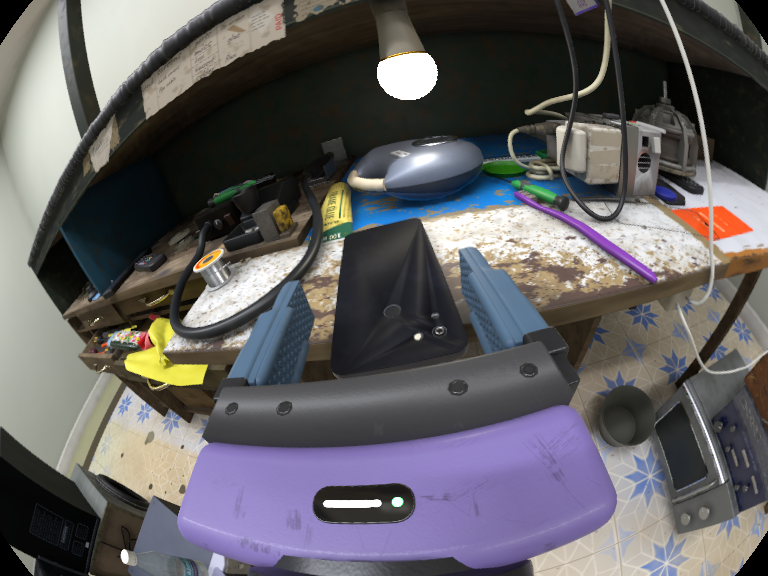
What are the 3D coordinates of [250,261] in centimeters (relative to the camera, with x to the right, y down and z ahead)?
(-16.7, -3.3, 31.4)

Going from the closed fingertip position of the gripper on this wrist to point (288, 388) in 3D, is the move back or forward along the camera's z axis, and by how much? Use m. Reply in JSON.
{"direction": "back", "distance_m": 0.086}

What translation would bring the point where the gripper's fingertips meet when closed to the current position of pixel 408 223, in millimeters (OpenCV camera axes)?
(25, -61, 105)

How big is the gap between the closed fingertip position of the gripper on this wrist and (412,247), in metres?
0.080

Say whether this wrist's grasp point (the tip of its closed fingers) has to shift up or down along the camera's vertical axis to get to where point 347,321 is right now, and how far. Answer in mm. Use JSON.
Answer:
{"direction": "down", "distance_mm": 23}

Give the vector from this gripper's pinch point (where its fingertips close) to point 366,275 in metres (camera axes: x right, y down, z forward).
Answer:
(-0.012, -0.008, 0.054)

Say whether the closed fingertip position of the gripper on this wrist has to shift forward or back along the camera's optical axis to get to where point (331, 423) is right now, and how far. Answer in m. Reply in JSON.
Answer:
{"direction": "back", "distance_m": 0.097}

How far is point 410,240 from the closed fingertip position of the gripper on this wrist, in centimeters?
9.2

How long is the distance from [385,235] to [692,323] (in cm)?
156.7

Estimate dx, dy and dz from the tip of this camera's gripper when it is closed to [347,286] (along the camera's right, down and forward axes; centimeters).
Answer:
(-2.6, 0.0, 4.9)

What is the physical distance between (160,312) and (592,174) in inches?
32.89

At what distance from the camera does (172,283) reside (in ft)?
1.202

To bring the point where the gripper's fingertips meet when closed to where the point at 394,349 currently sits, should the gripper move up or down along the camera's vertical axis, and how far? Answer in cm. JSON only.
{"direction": "down", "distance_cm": 3.5}

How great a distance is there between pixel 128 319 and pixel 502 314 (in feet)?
2.888

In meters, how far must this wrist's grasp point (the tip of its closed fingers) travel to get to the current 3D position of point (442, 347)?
0.048

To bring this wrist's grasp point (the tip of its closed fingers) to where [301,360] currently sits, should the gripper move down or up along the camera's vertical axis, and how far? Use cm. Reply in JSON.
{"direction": "down", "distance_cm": 3.7}

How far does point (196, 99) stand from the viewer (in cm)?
38.2

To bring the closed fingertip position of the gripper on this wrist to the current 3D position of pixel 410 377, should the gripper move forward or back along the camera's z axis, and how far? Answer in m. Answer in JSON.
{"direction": "back", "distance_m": 0.089}

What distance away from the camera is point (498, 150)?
462mm

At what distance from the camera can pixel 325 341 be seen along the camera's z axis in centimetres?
17.6
